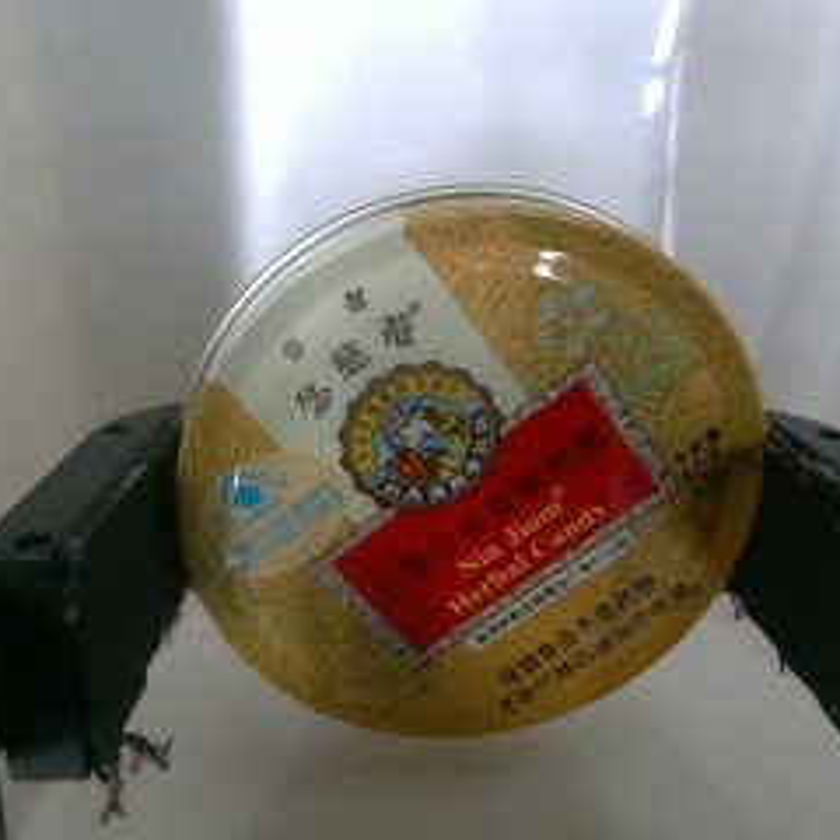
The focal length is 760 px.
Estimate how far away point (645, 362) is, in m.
0.081
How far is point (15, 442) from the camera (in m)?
0.155
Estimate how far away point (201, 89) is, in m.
0.129
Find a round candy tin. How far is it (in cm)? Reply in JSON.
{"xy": [477, 456], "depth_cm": 8.3}
